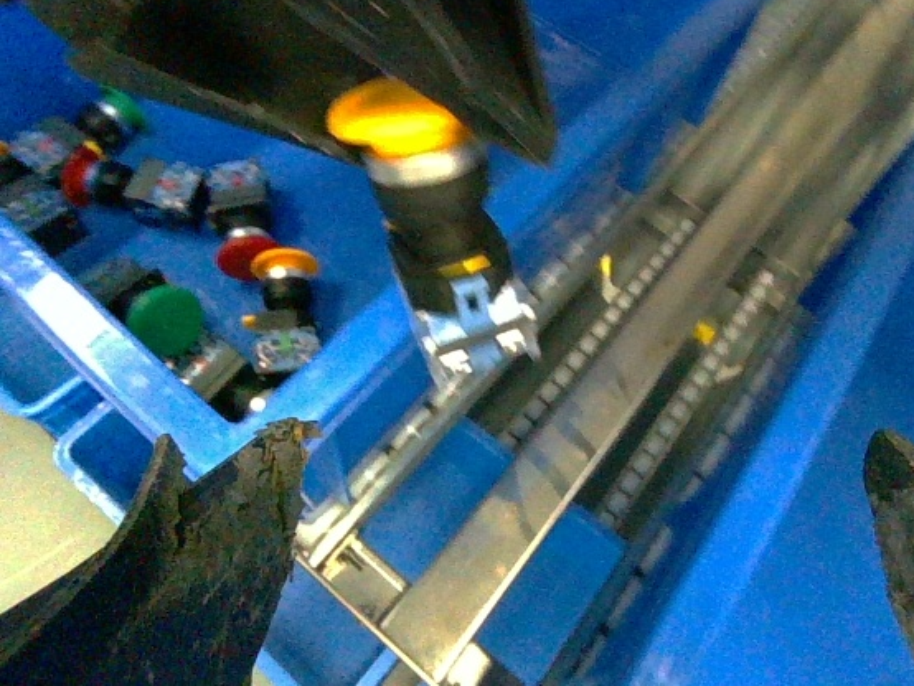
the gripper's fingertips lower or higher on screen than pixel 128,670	higher
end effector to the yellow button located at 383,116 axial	2.3 in
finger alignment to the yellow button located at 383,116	1.5 in to the left, then 1.4 in up
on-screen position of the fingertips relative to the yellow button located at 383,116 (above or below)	below
